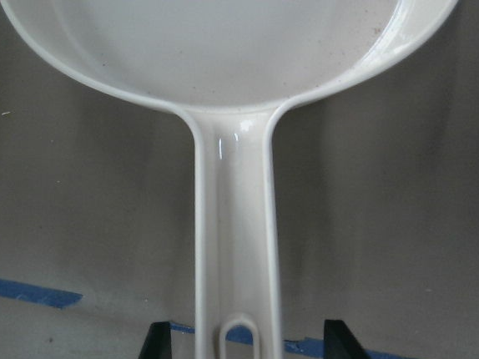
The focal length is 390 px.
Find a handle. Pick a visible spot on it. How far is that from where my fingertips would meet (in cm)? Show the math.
Where the fingertips would meet: pixel (245, 341), depth ≈ 16.0 cm
Handle: pixel (236, 267), depth ≈ 13.4 cm
Ahead = object depth − fingertip depth = 13.4 − 16.0 = -2.6 cm
Right of the fingertips ≈ -0.5 cm
Down from the fingertips ≈ -3.5 cm
Straight-line distance = √(ahead² + right² + down²) = √((-2.6)² + (-0.5)² + (-3.5)²) = 4.4 cm
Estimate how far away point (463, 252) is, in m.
0.207
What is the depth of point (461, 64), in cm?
20.4
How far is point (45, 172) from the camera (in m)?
0.218
